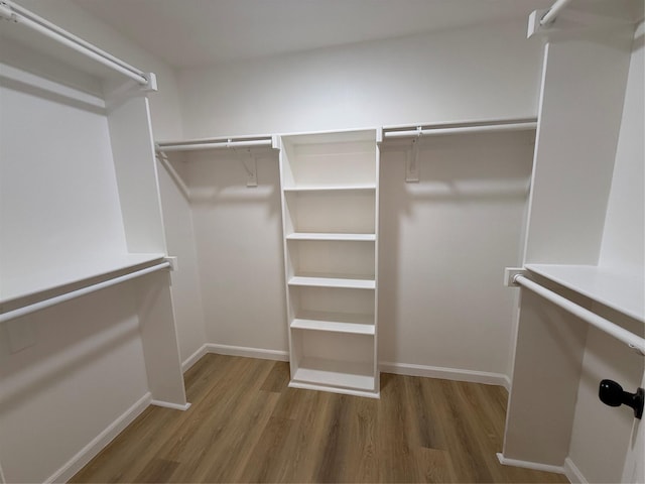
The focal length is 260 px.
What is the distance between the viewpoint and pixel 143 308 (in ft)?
5.94

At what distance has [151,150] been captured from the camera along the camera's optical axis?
157cm

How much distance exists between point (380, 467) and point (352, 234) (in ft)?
4.70

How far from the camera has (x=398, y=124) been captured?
1.83 metres

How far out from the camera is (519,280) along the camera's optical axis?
125cm

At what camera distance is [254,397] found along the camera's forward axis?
6.51 feet

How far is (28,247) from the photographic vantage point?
4.08 feet

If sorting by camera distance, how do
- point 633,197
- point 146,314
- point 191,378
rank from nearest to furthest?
point 633,197 → point 146,314 → point 191,378

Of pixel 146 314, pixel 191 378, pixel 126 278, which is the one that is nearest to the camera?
pixel 126 278

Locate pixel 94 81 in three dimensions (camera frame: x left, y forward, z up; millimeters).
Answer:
(1341, 1528, 944)

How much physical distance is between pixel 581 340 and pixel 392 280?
109 centimetres

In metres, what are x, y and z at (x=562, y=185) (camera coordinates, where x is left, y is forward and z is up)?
(-1.10, 1.20, 0.26)

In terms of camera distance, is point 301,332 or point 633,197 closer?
point 633,197

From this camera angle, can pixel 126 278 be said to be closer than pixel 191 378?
Yes

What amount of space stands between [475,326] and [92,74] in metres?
3.05

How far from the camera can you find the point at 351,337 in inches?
88.2

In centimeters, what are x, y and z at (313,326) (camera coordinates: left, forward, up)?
(7, 203, -66)

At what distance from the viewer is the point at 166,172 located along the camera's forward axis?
2047 mm

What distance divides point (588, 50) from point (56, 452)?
10.3 ft

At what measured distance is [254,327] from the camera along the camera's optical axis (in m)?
2.43

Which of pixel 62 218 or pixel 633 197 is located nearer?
pixel 633 197

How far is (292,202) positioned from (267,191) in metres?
0.27

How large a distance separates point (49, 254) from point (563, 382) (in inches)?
106
